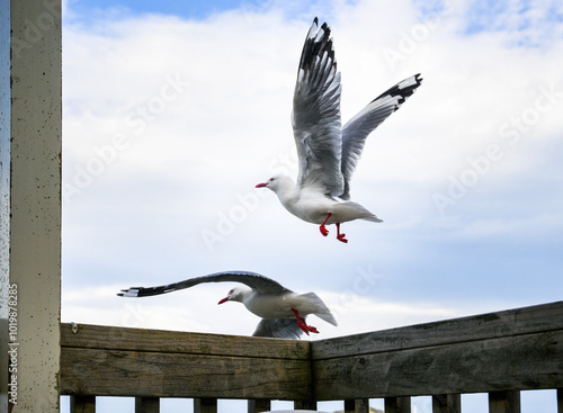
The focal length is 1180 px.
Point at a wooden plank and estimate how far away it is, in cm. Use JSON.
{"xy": [180, 375], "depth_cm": 230.3}
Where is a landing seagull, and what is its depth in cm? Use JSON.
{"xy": [330, 137], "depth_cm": 292.2}
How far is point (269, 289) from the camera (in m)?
2.703
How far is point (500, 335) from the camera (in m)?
2.113
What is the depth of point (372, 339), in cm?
232.6
